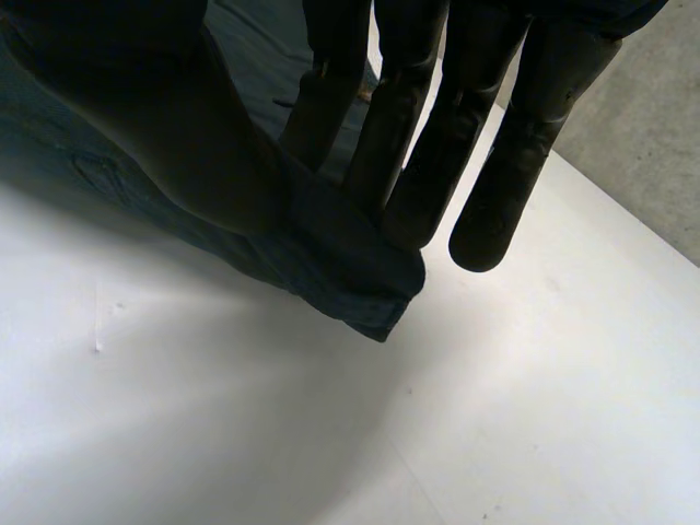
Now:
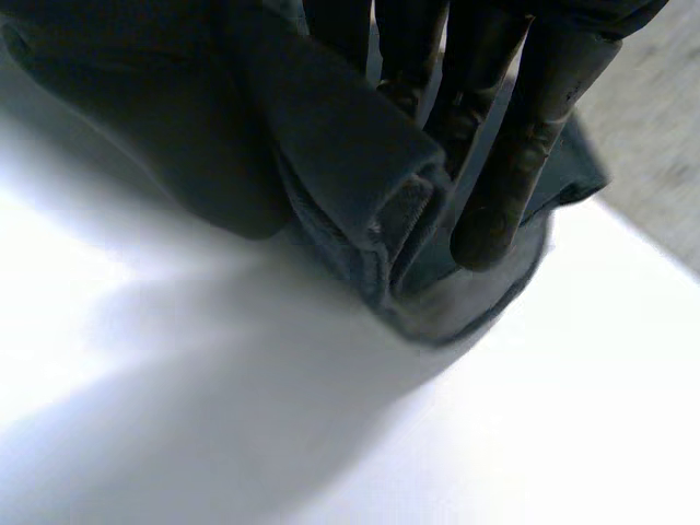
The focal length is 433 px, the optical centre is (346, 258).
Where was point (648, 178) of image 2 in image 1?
[695, 204]
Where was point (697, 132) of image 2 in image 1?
out of view
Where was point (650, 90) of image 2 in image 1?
[699, 120]
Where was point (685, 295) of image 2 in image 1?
out of view
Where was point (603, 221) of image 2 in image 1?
[646, 244]
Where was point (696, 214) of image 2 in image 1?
out of view
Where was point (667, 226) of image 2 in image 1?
out of view
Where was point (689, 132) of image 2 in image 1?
out of view
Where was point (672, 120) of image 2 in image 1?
out of view
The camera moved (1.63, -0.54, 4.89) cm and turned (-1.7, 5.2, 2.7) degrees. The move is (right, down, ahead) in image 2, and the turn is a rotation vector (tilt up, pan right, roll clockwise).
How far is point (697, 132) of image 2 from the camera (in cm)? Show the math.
Match in image 1: out of view, so can't triangulate
Estimated depth ≈ 45.8 cm
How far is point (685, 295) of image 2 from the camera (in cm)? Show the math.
Match in image 1: out of view, so can't triangulate
Estimated depth ≈ 40.4 cm
